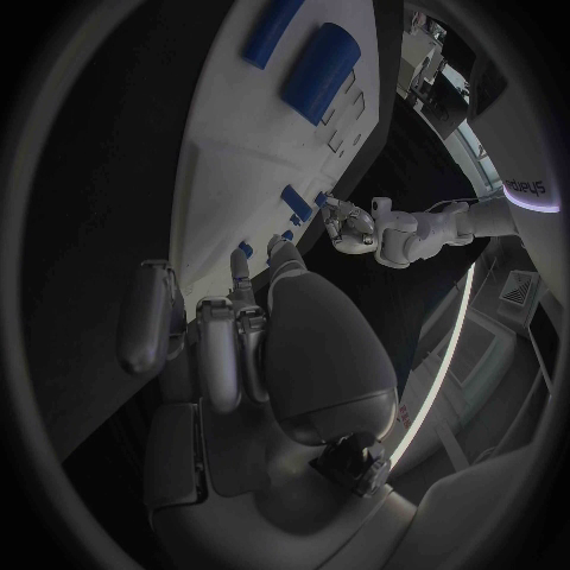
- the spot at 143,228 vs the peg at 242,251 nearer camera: spot at 143,228
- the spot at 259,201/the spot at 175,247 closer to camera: spot at 175,247
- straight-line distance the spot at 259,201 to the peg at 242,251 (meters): 0.042
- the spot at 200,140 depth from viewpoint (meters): 0.073
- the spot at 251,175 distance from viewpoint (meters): 0.112
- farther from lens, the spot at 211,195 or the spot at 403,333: spot at 403,333
